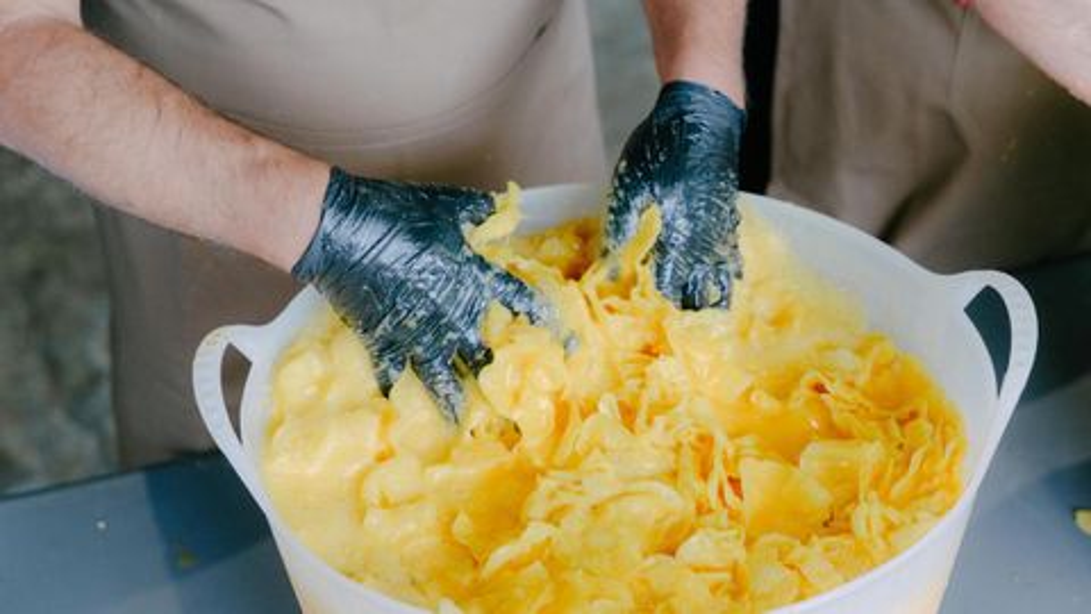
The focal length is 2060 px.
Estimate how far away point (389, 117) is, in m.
1.483
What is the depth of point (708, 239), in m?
1.317
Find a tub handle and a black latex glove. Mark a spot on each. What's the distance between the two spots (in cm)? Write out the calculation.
Tub handle: pixel (219, 403), depth: about 116.8 cm
Black latex glove: pixel (410, 278), depth: about 124.7 cm
Difference in the image plane: about 12.5 cm
Depth difference = 124.7 - 116.8 = 7.9 cm
Distance = sqrt(difference in the image plane^2 + depth difference^2) = sqrt(12.5^2 + 7.9^2) = 14.8 cm
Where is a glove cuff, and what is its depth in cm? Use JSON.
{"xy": [326, 226], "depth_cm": 123.3}
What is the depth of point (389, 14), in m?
1.425
